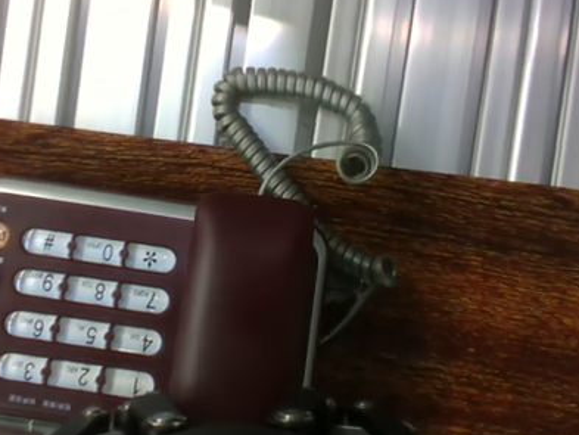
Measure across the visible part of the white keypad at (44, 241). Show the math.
Actual span ≈ 2.1 cm
Opposite edges: (22, 239), (67, 245)
Apparent span = √((67 − 22)² + (245 − 239)²) = 45 px
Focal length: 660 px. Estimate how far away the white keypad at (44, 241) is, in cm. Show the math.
Depth = focal length × actual span ÷ apparent span = 660 × 2.1 ÷ 45 = 30.8 cm
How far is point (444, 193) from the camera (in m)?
0.32
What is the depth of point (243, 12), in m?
0.33
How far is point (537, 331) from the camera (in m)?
0.32
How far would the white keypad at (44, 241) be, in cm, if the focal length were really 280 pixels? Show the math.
Depth = focal length × actual span ÷ apparent span = 280 × 2.1 ÷ 45 = 13.1 cm
